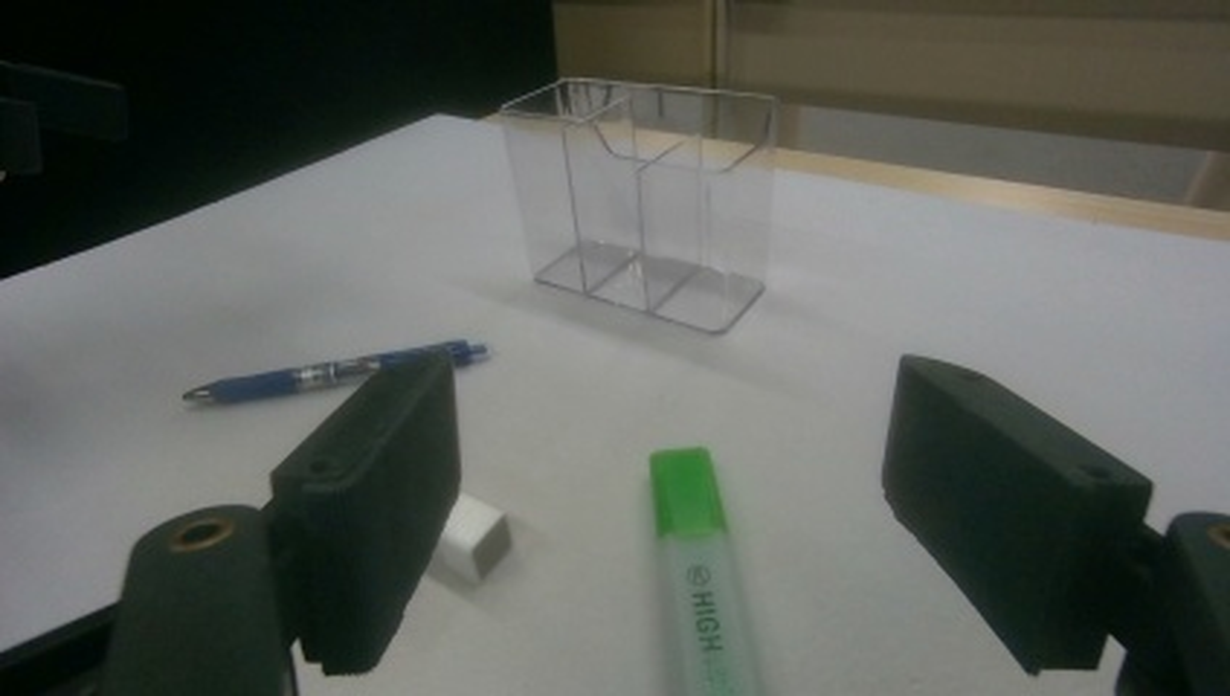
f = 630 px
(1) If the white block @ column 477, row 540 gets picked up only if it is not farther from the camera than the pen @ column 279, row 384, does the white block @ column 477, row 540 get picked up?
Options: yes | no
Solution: yes
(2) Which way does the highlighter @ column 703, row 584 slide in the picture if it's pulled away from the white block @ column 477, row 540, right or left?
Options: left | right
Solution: right
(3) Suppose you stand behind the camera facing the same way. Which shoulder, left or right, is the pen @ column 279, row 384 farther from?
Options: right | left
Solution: right
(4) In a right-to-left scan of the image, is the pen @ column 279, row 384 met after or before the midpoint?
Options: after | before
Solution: after
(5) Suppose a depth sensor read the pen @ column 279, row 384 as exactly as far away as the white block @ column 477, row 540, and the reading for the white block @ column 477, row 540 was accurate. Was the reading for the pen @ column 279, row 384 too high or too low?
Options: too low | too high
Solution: too low
